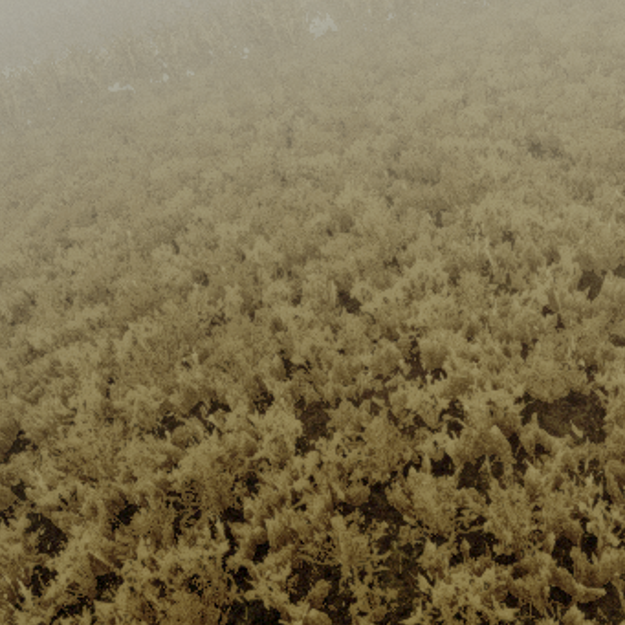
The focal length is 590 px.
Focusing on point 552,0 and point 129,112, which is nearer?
point 552,0

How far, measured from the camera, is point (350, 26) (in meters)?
17.1

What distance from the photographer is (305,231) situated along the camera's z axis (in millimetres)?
8134

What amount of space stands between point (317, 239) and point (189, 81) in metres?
11.9

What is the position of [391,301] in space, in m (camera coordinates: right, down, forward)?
(0.87, -0.15, 6.45)

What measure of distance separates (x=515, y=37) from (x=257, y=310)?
29.4ft

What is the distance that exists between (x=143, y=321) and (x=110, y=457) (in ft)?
5.86

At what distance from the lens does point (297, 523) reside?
4680 millimetres

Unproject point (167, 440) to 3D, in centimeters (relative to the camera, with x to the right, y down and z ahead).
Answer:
(-141, 122, 596)

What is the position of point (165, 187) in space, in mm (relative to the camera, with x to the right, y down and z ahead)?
(-2686, -2335, 10625)

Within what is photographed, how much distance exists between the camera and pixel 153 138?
1263 cm

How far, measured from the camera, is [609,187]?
7268 millimetres

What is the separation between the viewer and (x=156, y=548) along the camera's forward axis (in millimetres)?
5065

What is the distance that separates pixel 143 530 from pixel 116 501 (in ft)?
2.67

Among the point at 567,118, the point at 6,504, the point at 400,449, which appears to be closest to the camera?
the point at 400,449

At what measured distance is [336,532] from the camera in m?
4.50

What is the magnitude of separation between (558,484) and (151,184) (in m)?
9.65

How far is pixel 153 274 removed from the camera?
7.92 meters

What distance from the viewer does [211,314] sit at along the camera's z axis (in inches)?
285

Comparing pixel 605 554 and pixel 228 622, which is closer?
pixel 605 554

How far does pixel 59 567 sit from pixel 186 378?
2200 millimetres

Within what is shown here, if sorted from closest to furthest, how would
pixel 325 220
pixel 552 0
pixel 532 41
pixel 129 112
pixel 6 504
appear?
pixel 6 504 < pixel 325 220 < pixel 532 41 < pixel 552 0 < pixel 129 112

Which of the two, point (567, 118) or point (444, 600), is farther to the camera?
point (567, 118)
